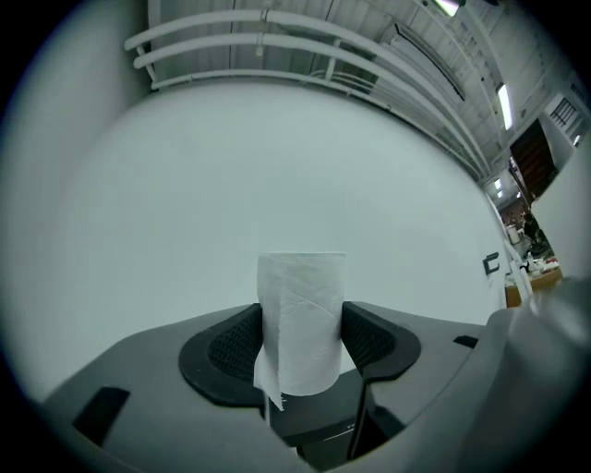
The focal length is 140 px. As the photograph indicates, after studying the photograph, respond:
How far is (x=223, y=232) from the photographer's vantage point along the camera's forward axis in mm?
201

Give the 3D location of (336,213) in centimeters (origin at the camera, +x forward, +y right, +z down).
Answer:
(26.4, 7.8, -4.4)

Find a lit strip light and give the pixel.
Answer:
(502, 103)

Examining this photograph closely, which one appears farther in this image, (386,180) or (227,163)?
(386,180)

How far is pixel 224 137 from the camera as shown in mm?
295

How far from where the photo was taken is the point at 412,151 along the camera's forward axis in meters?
0.632

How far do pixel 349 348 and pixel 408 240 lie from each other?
0.332 m

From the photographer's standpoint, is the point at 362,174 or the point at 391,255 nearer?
the point at 391,255

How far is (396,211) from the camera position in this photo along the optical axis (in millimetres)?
321

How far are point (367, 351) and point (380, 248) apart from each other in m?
0.245

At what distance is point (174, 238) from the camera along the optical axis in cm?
17.7

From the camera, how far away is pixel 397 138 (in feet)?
2.144

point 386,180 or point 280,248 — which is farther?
point 386,180

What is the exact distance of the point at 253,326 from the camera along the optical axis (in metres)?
0.069

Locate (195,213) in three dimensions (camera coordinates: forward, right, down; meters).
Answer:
(0.201, -0.169, -0.038)

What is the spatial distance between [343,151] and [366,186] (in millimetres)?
147

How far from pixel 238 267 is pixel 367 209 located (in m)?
0.283

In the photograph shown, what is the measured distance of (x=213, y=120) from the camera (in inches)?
12.71
